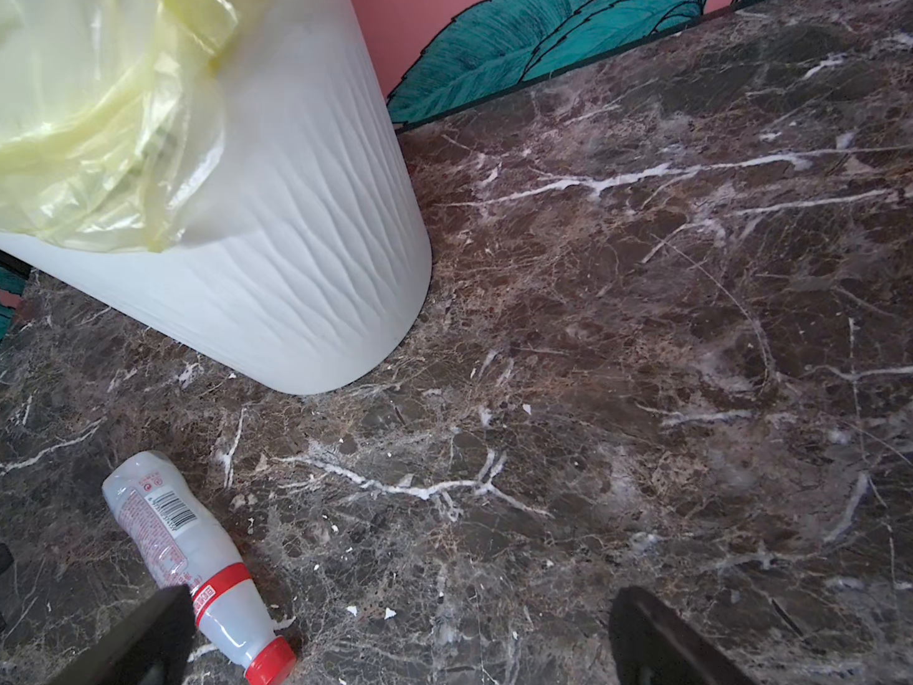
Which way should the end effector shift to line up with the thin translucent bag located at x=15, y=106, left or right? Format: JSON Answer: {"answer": "left"}
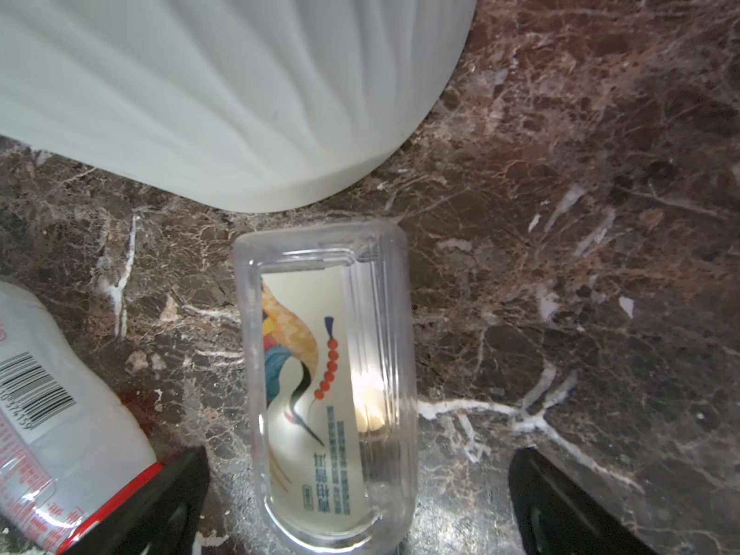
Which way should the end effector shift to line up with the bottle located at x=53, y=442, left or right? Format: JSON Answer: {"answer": "left"}
